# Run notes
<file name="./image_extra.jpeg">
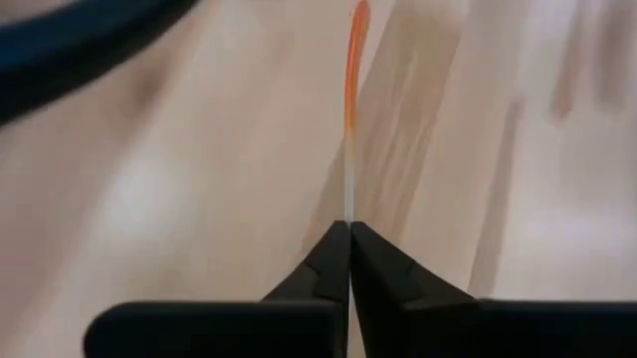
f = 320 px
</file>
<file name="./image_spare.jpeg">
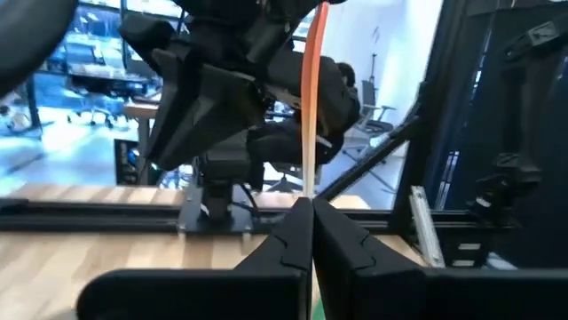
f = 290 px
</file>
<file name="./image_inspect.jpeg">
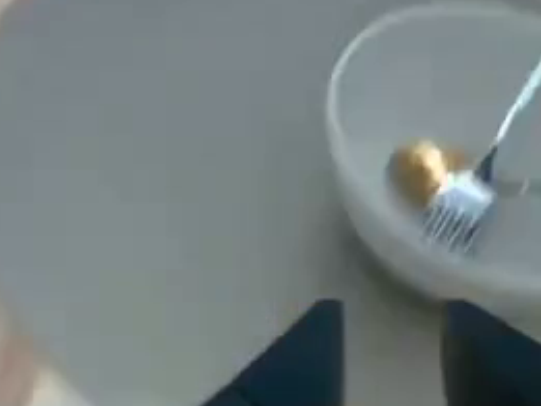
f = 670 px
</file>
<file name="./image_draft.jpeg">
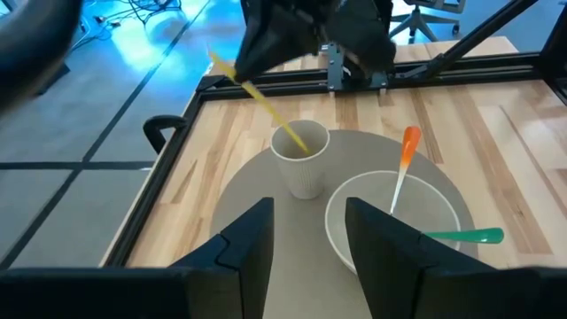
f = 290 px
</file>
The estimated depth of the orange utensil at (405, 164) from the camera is 0.377 m.
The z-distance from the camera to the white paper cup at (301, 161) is 0.379 m.
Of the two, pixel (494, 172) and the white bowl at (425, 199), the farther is pixel (494, 172).
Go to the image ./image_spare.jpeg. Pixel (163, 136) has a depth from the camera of 0.208 m.
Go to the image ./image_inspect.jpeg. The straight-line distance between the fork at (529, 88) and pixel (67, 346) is 0.239 m.
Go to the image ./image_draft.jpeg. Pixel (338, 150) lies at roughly 0.529 m from the camera.
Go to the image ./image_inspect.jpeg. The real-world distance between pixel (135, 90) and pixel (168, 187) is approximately 0.065 m.
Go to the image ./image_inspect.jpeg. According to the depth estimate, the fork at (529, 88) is 0.311 m from the camera.
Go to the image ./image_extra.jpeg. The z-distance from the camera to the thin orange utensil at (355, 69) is 0.192 m.
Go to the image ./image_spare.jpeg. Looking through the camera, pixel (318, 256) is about 0.088 m away.
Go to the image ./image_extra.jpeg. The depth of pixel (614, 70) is 0.253 m.
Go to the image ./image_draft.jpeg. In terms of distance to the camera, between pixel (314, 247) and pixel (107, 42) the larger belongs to pixel (107, 42).
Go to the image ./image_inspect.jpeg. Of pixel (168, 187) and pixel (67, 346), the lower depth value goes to pixel (67, 346).
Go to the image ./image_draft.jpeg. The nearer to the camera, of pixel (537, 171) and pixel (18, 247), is pixel (537, 171).
